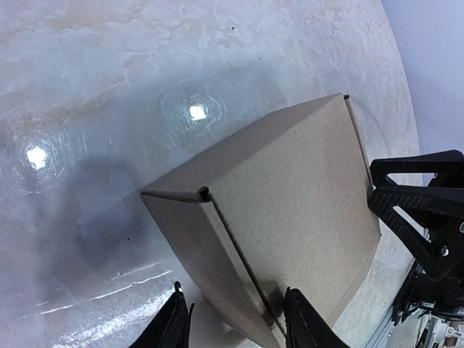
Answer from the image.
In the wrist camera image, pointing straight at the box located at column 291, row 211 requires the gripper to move up.
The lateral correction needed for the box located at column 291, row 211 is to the right.
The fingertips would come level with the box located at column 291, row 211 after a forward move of 2 centimetres.
